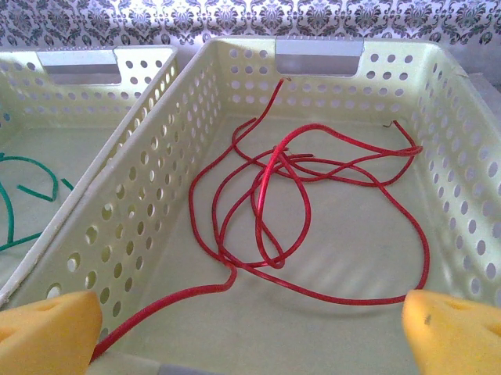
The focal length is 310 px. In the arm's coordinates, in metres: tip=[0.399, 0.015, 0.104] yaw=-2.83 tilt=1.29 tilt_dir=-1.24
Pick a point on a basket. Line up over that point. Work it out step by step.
Basket: pixel (149, 203)
Where the gripper would land: below the picture
Gap right in the picture ≈ -0.065 m
Gap up in the picture ≈ 0.089 m
Picture right, in the arm's axes = (cos(yaw), sin(yaw)) = (cos(-2.83), sin(-2.83)) = (-0.952, -0.307)
Picture up, in the arm's axes = (-sin(yaw), cos(yaw)) = (0.307, -0.952)
Move = gap right * picture right + gap up * picture up = -0.065 * (-0.952, -0.307) + 0.089 * (0.307, -0.952) = (0.089, -0.065) m
New position = tip + move = (0.399, 0.015) + (0.089, -0.065) = (0.488, -0.050) m
Length of the move = sqrt(0.089^2 + (-0.065)^2) = 0.110 m
Lined up before moving (within 0.02 m)? 0.110 >= 0.02, so no
